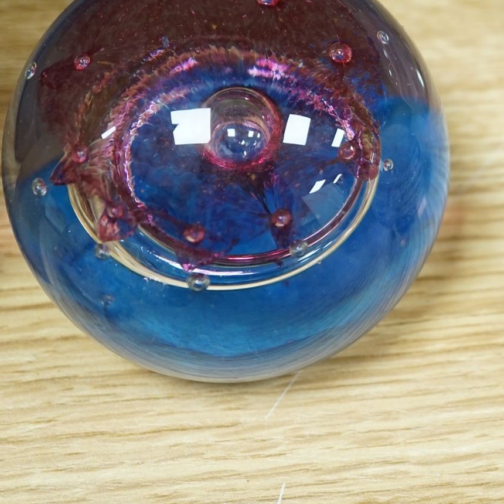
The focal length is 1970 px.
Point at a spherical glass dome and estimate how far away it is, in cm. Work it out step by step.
Pixel: (226, 160)
Edge pixels: (6, 146), (445, 174)
Span in pixels = √((445 - 6)² + (174 - 146)²) = 440 px
Real span ≈ 7.9 cm
Distance = focal length · real span / span in pixels = 1970 · 7.9 / 440 = 35.4 cm
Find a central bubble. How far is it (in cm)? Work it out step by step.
Pixel: (241, 128)
Edge pixels: (233, 167), (249, 88)
Span in pixels = √((249 - 233)² + (167 - 88)²) = 81 px
Real span ≈ 1.4 cm
Distance = focal length · real span / span in pixels = 1970 · 1.4 / 81 = 34.0 cm
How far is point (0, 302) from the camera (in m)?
0.388
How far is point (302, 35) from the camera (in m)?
0.357
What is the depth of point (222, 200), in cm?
34.5
